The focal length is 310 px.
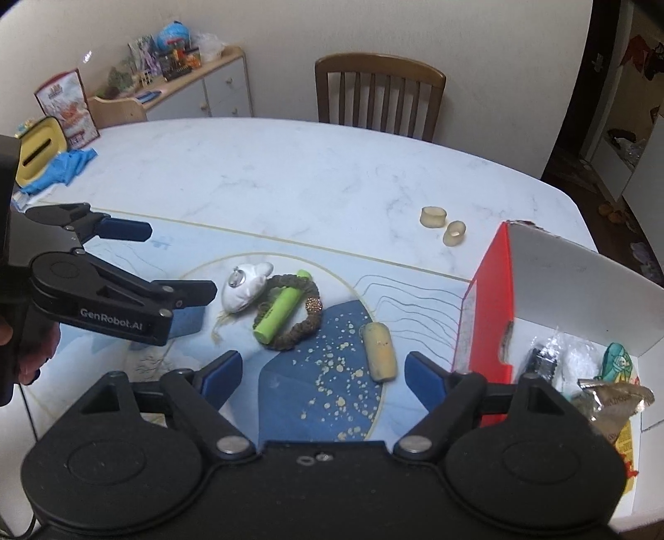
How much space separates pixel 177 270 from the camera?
32.4cm

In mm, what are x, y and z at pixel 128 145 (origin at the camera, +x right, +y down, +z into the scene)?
(-446, -313, 543)

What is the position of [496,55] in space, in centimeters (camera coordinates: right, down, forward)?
(60.1, -80.5, 73.8)

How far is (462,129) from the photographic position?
1.03m

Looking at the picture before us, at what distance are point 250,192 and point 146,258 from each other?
16.5 centimetres

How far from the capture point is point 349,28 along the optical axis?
82.1cm

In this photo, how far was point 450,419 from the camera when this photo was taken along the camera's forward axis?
0.07 meters

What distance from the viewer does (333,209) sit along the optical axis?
0.38m

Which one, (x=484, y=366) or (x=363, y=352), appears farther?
(x=363, y=352)

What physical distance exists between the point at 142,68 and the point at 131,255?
3.166ft

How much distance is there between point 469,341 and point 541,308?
10.7cm

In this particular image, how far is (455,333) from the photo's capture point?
0.897 ft

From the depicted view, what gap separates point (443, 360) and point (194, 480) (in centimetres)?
25.2

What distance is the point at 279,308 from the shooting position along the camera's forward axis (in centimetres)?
26.6

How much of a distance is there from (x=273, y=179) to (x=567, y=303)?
399mm

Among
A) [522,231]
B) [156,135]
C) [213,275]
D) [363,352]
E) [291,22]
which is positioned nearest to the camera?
[522,231]

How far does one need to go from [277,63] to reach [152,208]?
3.185 ft

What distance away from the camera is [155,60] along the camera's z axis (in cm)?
82.0

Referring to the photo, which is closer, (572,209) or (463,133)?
(572,209)

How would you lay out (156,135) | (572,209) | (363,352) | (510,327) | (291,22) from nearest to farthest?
(510,327) → (363,352) → (572,209) → (156,135) → (291,22)

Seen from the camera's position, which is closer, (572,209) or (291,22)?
(572,209)

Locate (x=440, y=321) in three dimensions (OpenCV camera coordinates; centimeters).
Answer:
(11.0, 3.6, 28.2)

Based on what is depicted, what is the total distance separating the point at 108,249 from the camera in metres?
0.35
